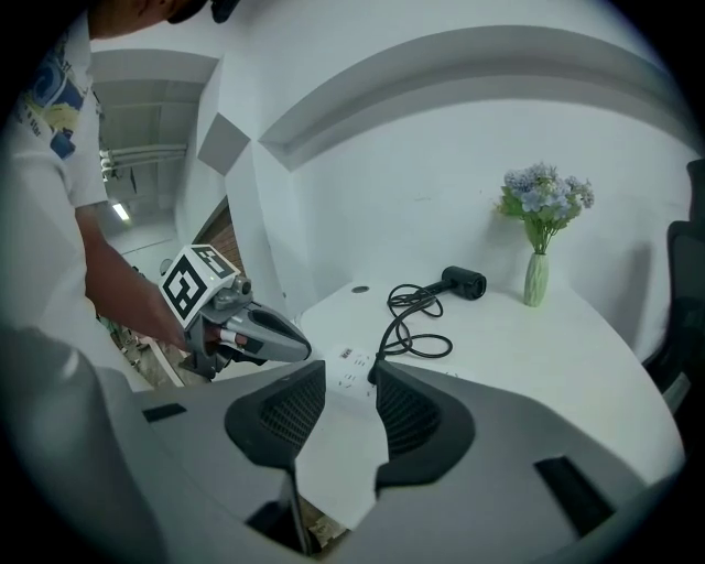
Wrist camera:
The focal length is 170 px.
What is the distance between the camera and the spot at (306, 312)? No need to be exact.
52 cm.
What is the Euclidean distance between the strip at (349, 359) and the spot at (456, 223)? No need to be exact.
50 cm.
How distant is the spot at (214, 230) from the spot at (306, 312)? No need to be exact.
226 cm.
